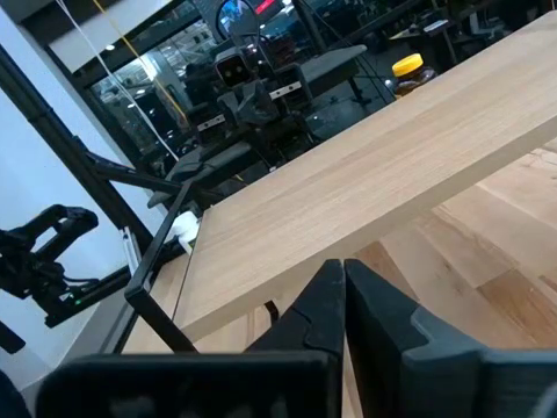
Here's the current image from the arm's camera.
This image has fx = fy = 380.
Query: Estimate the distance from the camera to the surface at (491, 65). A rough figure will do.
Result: 30 centimetres
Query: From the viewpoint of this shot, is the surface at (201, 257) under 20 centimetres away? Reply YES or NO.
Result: NO
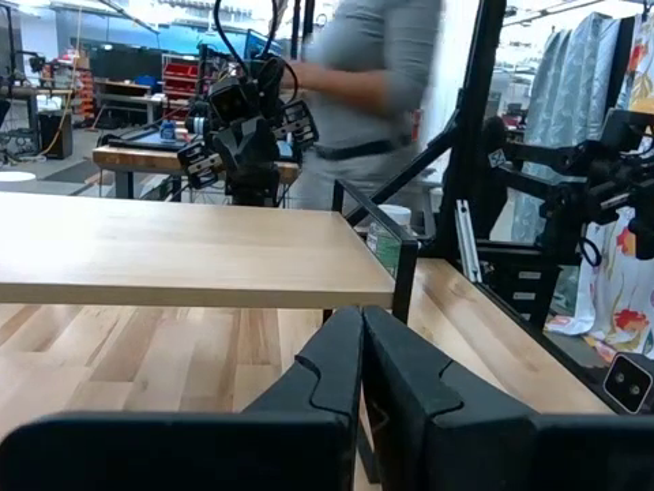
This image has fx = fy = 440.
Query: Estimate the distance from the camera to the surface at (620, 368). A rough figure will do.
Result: 43 centimetres
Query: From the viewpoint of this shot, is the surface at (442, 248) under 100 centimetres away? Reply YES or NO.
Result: YES
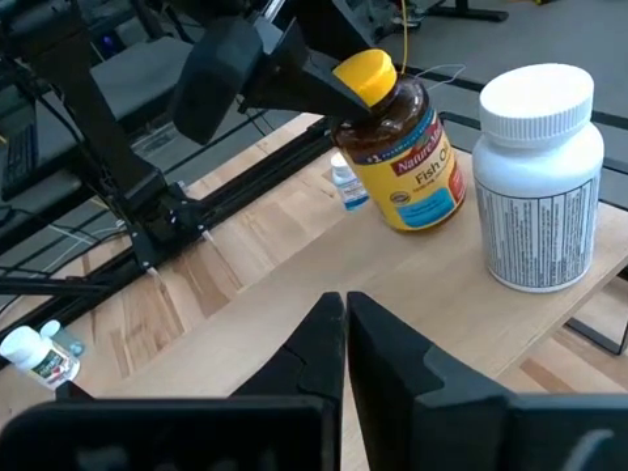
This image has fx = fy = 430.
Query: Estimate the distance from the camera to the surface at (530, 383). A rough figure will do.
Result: 38 centimetres
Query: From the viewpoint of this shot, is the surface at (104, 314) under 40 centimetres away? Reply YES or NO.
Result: NO
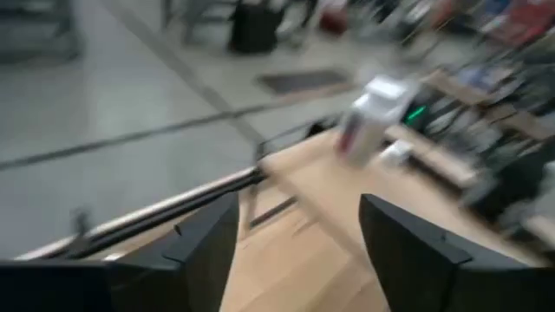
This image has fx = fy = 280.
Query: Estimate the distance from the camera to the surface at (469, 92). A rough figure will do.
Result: 155 centimetres
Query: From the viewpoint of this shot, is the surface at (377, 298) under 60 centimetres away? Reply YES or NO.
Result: YES
